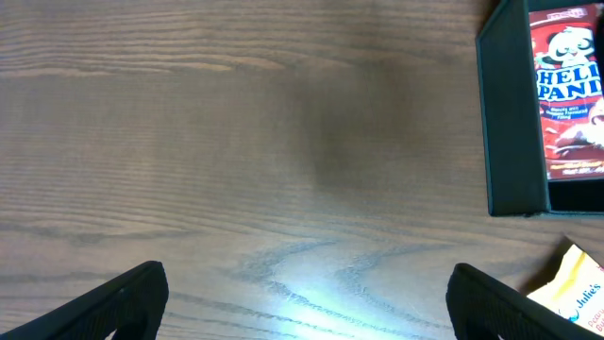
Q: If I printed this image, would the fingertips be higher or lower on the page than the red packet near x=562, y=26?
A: lower
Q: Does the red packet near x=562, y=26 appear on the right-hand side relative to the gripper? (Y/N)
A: Y
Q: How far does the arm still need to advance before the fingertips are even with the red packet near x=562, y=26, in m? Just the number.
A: 0.197
